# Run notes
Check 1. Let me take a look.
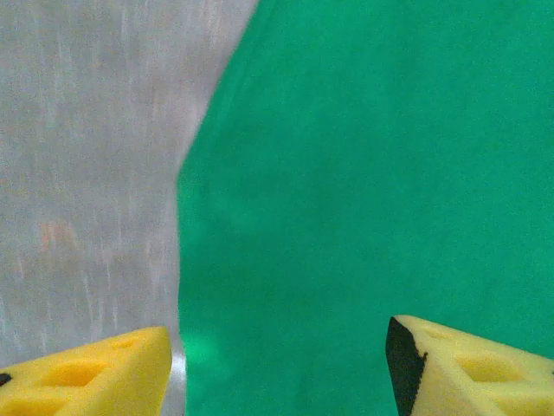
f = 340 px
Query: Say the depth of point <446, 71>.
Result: 0.173 m
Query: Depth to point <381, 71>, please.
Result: 0.173 m
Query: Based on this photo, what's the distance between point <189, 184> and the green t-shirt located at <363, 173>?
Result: 0.090 m
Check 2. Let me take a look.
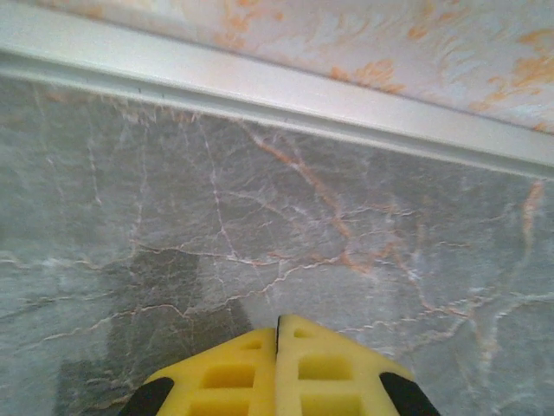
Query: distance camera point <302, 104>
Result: 0.150 m
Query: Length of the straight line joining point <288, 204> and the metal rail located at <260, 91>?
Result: 0.051 m
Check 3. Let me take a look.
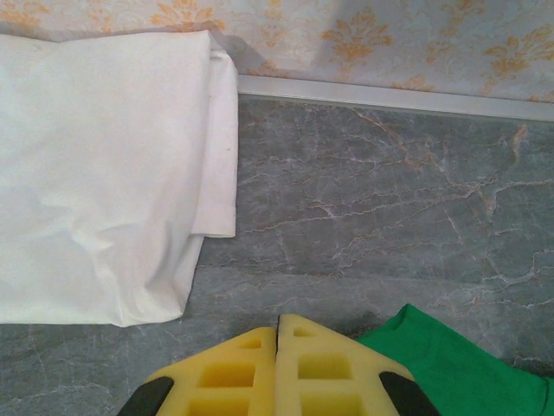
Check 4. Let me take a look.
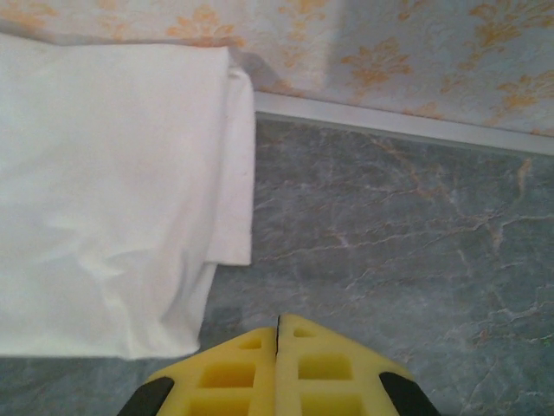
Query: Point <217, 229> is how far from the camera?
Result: 0.241 m
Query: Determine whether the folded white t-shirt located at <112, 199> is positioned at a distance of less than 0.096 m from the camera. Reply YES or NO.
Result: NO
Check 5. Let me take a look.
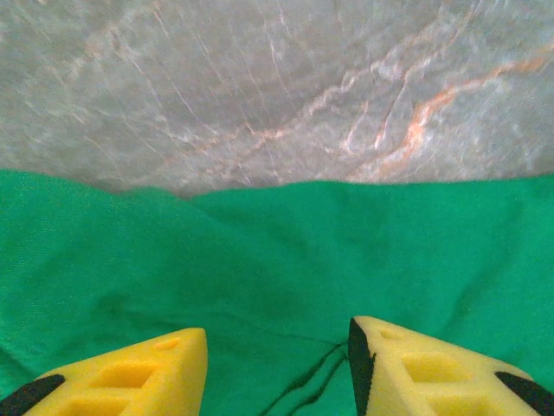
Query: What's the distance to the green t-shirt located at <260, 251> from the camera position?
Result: 0.122 m
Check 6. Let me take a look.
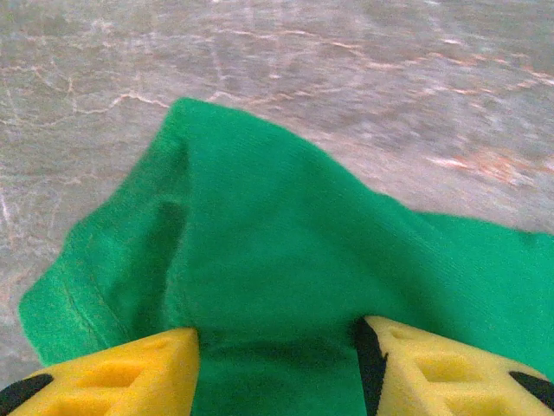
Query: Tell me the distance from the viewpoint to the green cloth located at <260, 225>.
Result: 0.089 m
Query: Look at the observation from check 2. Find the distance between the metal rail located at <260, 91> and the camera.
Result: 0.144 m
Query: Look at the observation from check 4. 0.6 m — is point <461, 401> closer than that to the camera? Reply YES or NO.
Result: YES
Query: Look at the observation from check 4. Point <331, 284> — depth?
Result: 0.256 m
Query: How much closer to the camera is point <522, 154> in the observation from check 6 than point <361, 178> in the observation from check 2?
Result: 0.031 m
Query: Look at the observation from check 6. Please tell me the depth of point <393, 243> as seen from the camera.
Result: 0.095 m
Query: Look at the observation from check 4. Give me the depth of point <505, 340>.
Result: 0.261 m
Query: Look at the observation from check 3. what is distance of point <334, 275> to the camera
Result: 0.255 m
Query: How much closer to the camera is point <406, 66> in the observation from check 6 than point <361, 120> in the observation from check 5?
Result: 0.037 m
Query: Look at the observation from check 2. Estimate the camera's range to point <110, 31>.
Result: 0.130 m
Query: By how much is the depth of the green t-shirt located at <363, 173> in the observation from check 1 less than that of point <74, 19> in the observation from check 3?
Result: 0.108 m
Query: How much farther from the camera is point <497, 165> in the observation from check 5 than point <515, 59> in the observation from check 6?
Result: 0.040 m
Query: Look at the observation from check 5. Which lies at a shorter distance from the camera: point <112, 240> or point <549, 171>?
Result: Point <112, 240>
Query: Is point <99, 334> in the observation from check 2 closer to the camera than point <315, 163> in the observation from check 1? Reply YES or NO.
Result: YES
